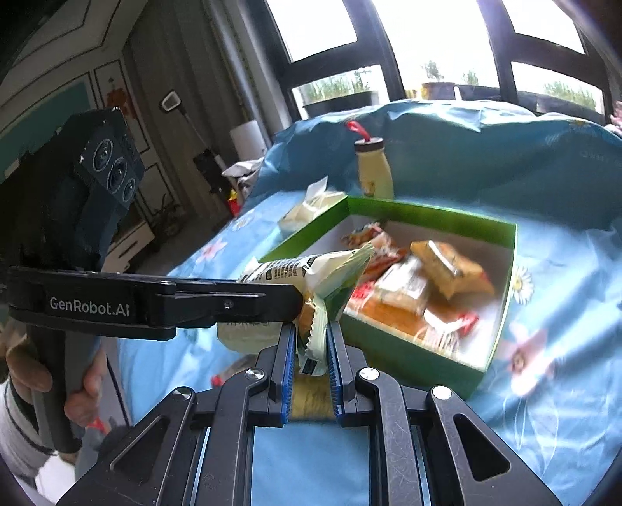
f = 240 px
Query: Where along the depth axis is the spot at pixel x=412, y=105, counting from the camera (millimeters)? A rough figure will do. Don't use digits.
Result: Four hundred seventy millimetres
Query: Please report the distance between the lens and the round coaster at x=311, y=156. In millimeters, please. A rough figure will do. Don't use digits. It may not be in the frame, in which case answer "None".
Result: None
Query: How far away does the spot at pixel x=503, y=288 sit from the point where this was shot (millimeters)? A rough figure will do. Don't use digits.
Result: Two hundred twenty millimetres
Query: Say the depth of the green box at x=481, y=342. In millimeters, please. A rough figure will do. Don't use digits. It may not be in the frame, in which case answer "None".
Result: One hundred eighty-five millimetres
